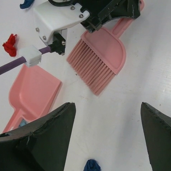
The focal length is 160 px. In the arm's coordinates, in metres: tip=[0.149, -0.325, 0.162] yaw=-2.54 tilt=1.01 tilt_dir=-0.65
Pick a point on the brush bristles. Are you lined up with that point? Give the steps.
Brush bristles: pixel (92, 71)
Going straight down, the gripper lands at: (143, 101)
Offset right in the picture: about -0.112 m
Offset up in the picture: about 0.063 m
Picture right, in the arm's axes = (cos(yaw), sin(yaw)) = (cos(-2.54), sin(-2.54)) = (-0.824, -0.566)
Picture up, in the arm's axes = (-sin(yaw), cos(yaw)) = (0.566, -0.824)
Move = offset right * picture right + offset up * picture up = -0.112 * (-0.824, -0.566) + 0.063 * (0.566, -0.824) = (0.128, 0.011) m
New position = tip + move = (0.149, -0.325) + (0.128, 0.011) = (0.277, -0.314) m
Length of the move = sqrt(0.128^2 + 0.011^2) = 0.128 m
Lined up (within 0.02 m)? 0.128 >= 0.02, so no
